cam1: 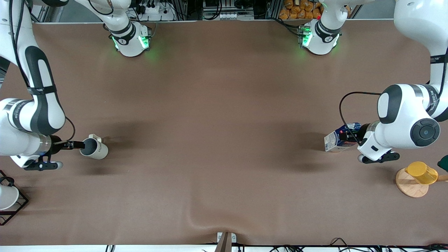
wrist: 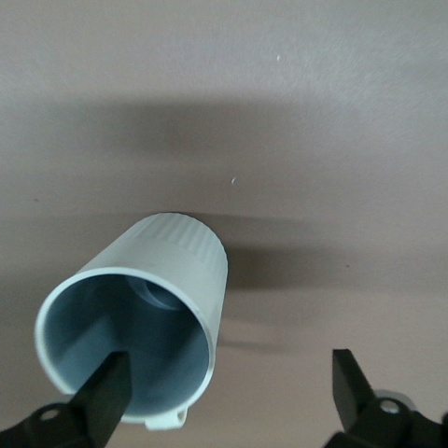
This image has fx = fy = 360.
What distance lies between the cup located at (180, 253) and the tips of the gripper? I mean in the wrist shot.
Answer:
5.7 centimetres
